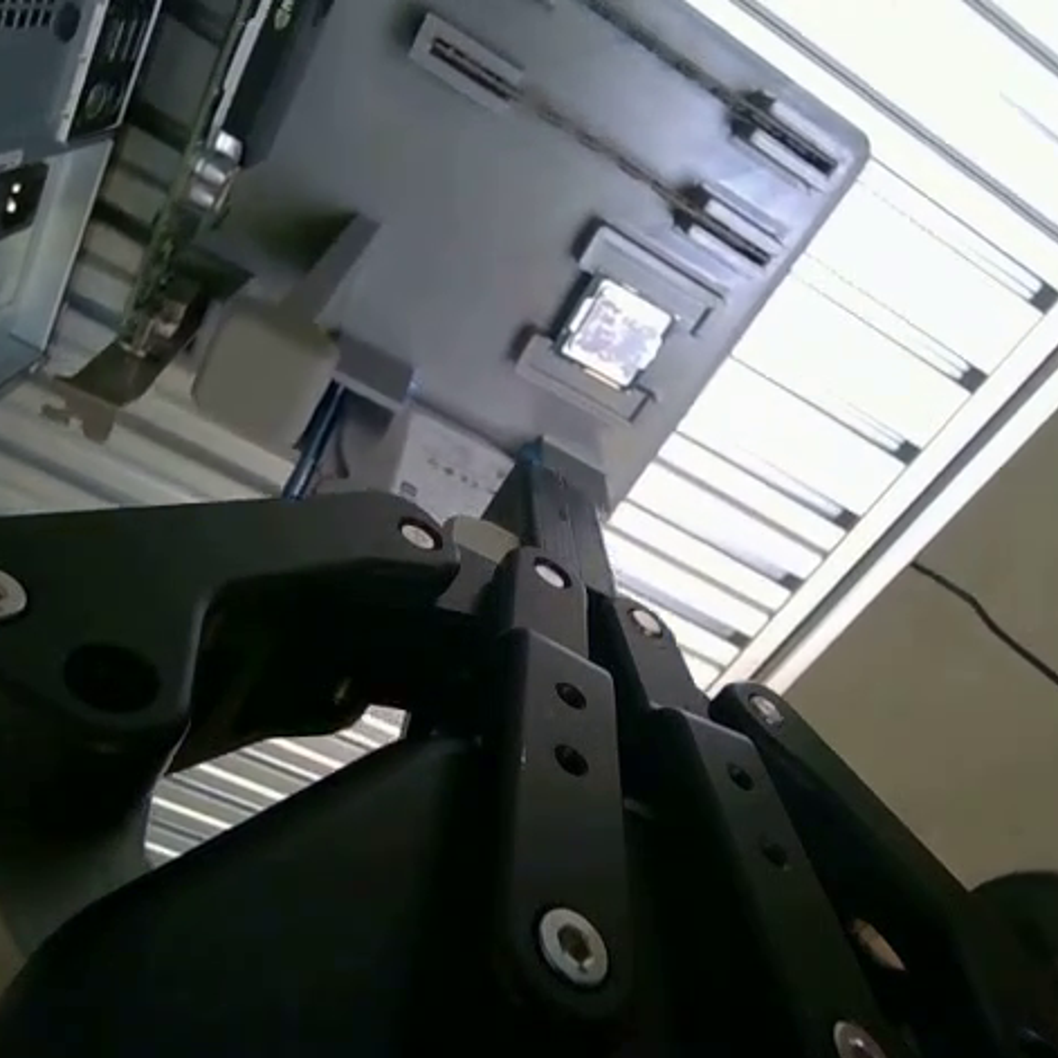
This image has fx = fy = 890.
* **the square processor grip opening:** 35mm.
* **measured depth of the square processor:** 338mm.
